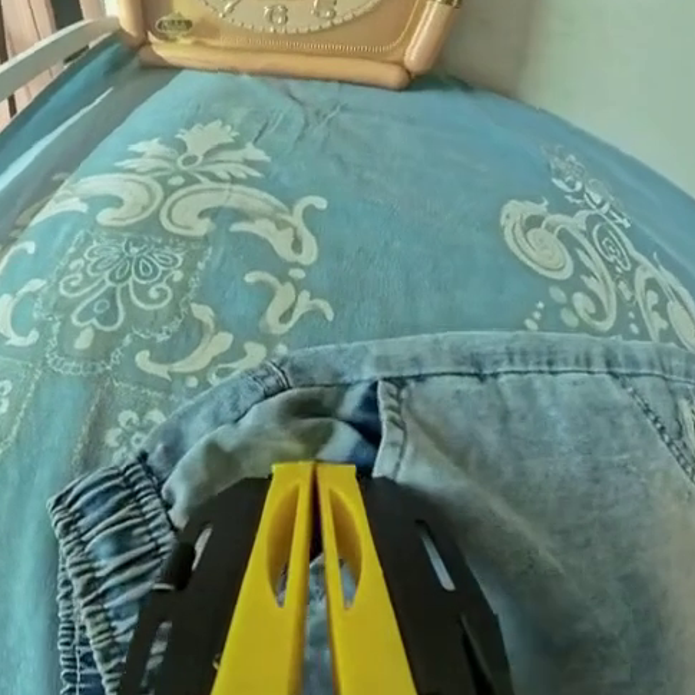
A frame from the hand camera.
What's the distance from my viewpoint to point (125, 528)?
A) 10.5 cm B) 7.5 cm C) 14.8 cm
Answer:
C)
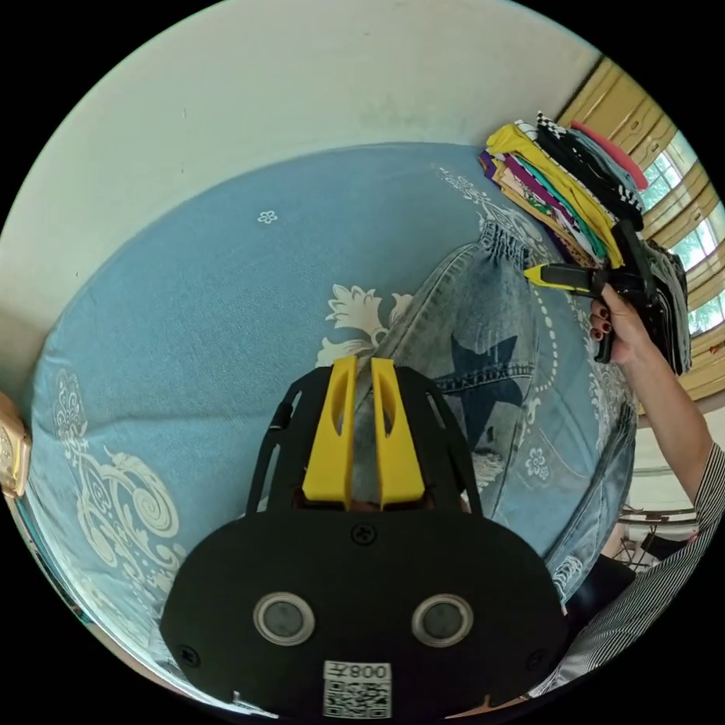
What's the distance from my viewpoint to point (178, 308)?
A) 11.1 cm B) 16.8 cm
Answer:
B)
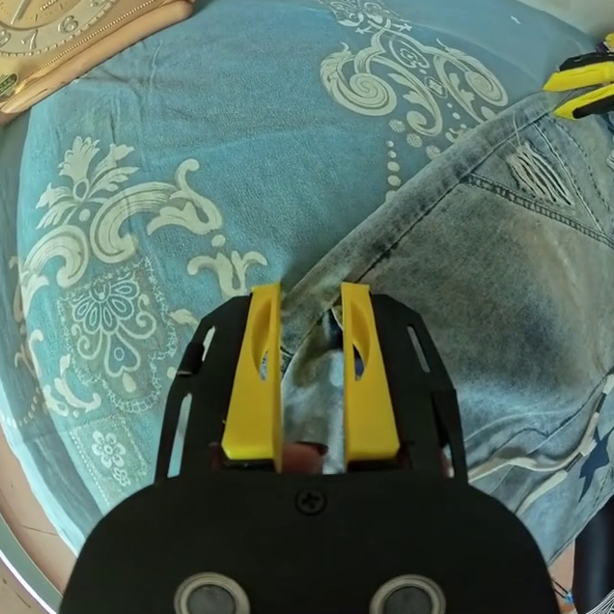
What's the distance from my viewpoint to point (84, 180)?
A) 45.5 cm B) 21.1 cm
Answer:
B)
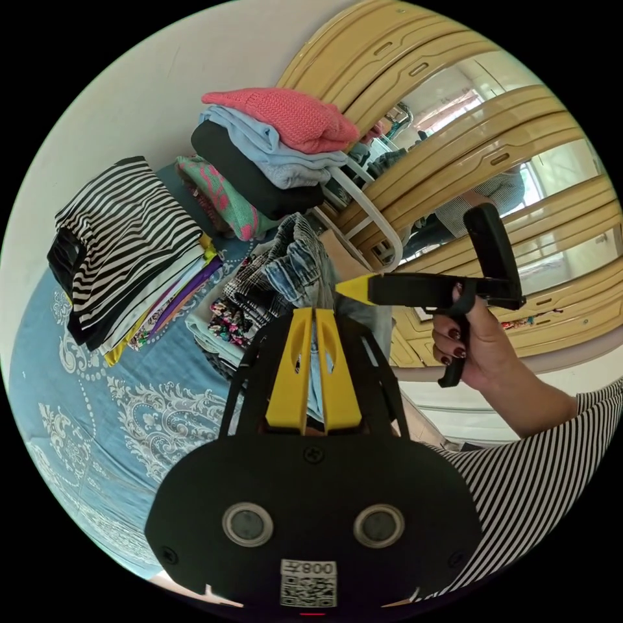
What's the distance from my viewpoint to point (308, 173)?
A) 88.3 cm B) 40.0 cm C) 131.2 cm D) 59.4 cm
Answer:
B)
